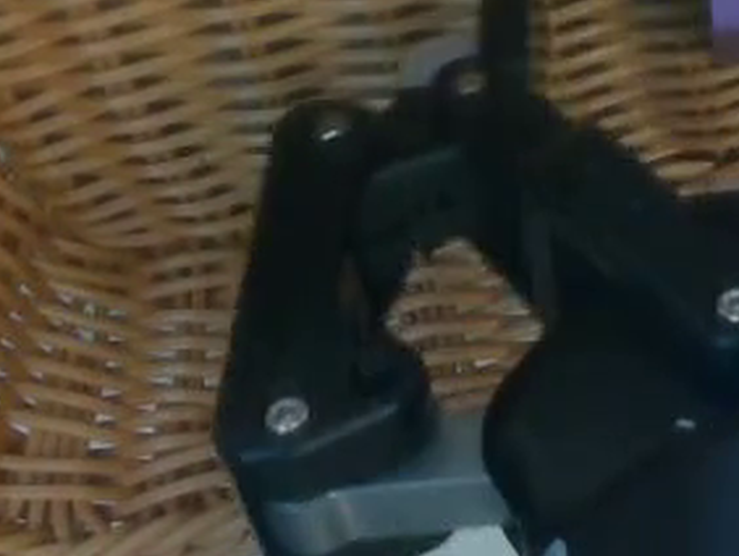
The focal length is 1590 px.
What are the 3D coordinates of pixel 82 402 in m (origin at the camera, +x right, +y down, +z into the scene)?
(-0.051, 0.022, 0.300)

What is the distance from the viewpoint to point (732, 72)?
27.3 centimetres

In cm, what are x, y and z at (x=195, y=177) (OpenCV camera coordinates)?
(-3.2, -1.9, 29.8)

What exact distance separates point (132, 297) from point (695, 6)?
120 millimetres

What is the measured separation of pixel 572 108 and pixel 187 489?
9.5 cm

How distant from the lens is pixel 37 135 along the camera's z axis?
11.49 inches

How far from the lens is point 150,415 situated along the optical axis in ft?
0.98

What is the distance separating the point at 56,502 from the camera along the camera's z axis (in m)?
0.29

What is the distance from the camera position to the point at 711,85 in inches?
10.88

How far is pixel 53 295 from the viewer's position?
30.7cm

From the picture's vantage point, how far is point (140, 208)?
30.4 cm

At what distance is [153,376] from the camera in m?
0.30

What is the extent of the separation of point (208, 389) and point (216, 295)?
0.02 m

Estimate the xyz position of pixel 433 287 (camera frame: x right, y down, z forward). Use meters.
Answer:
(0.012, 0.002, 0.294)

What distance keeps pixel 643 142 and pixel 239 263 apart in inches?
3.16

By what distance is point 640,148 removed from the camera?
0.29 meters
